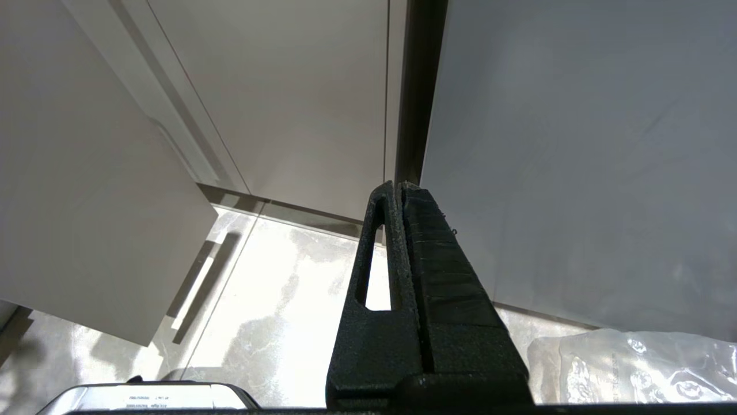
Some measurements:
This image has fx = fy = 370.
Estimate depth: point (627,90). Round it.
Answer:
Maybe 26 cm.
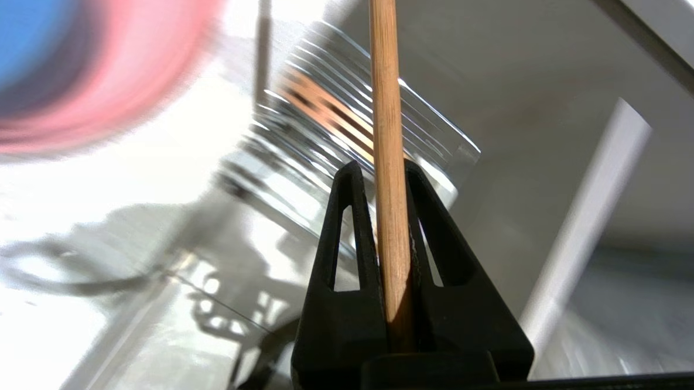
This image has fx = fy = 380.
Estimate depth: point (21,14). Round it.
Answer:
Maybe 20 cm.
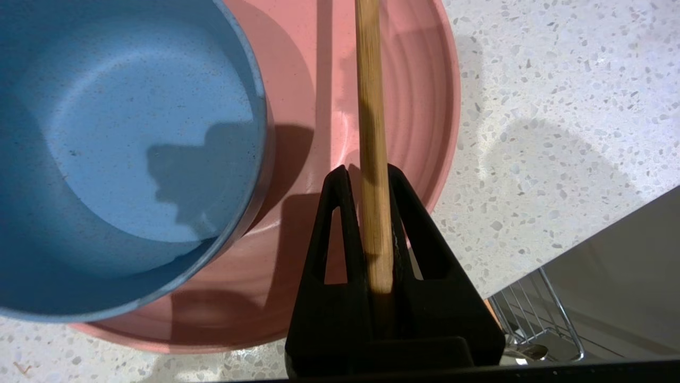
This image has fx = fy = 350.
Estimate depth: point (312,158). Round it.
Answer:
Maybe 16 cm.
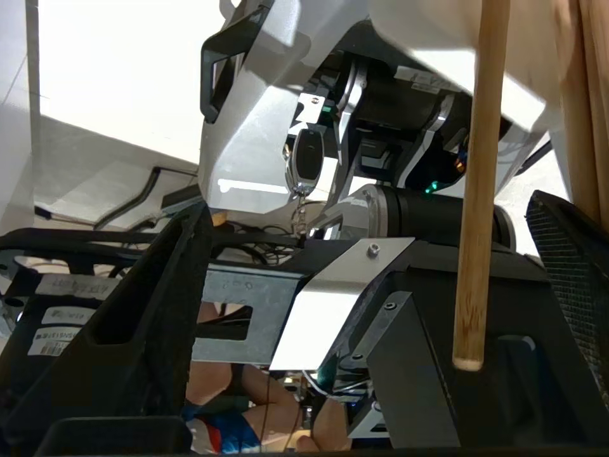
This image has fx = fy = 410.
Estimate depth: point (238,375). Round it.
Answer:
Maybe 154 cm.
